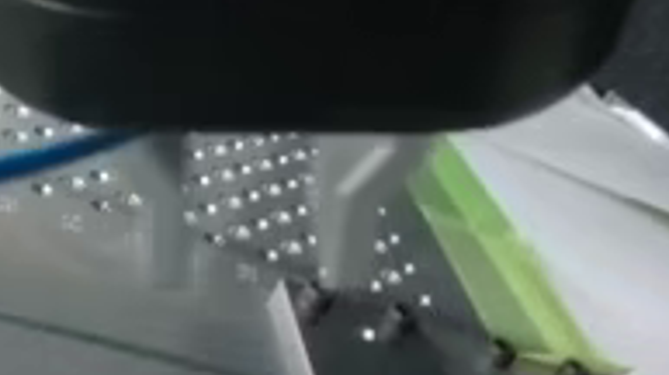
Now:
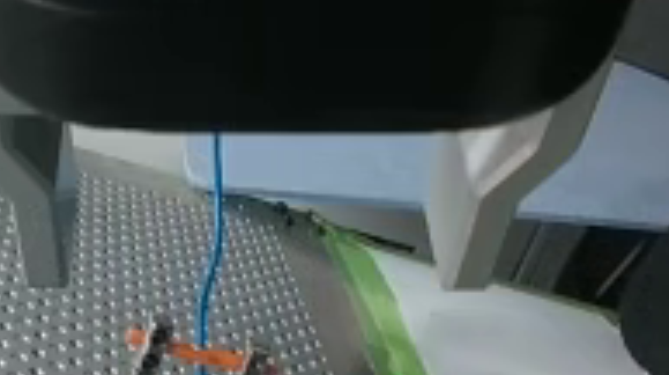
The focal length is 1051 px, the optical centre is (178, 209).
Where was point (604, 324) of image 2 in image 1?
hidden
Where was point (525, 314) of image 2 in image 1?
out of view
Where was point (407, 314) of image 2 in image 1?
out of view
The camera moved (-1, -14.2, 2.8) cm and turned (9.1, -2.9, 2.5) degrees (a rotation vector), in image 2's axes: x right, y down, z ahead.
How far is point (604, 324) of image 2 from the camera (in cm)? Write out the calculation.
In image 1: hidden, so can't triangulate
Depth by eye ≈ 94.7 cm
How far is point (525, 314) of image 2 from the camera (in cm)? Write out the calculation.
In image 1: out of view, so can't triangulate
Depth by eye ≈ 88.9 cm
